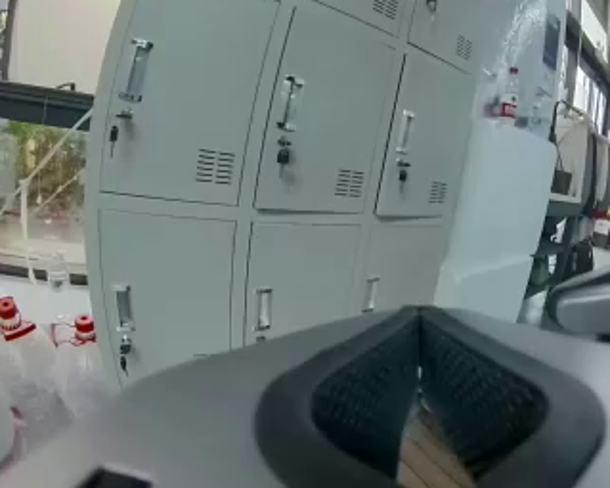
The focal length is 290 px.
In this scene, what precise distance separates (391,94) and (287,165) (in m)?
0.30

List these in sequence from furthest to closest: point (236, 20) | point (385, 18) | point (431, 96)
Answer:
point (431, 96) → point (385, 18) → point (236, 20)

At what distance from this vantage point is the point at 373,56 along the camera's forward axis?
0.56m

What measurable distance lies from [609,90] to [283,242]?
16.949 feet

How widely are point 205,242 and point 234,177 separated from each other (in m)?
0.14

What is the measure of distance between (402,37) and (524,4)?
0.73 metres

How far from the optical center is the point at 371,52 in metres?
0.56

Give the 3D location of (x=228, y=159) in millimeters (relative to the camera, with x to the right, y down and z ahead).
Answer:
(-153, -156, 570)

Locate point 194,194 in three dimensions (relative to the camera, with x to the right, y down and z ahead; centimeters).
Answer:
(-21.5, -8.7, 57.7)

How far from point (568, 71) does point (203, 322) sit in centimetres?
367.5

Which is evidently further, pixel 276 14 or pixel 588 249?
pixel 588 249

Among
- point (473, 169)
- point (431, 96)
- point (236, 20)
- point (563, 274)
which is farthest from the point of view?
point (563, 274)

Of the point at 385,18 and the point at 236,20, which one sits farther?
the point at 385,18

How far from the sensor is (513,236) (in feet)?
2.93

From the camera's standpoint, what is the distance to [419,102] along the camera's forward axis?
63.7cm

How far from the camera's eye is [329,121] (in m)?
0.59

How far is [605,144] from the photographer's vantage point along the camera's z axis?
1456mm

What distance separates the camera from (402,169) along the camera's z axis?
653mm

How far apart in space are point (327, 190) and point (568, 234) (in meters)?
1.81

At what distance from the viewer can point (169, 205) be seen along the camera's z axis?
571 mm

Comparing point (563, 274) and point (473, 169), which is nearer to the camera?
point (473, 169)

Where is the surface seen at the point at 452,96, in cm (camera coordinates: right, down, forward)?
(39.6, -40.8, 65.9)

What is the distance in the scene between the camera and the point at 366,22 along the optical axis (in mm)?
525
